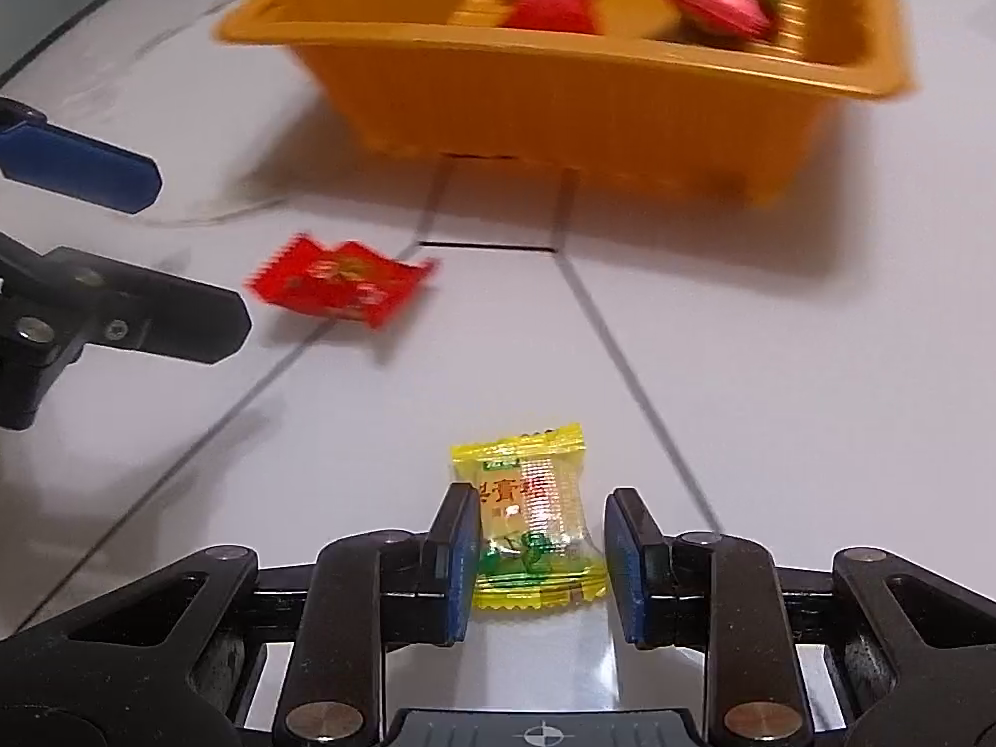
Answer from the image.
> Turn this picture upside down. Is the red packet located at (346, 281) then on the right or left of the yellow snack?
right
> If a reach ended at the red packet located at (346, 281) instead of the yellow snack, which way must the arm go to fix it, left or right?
right
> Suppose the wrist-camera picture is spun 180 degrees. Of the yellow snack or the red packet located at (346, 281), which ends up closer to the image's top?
the yellow snack
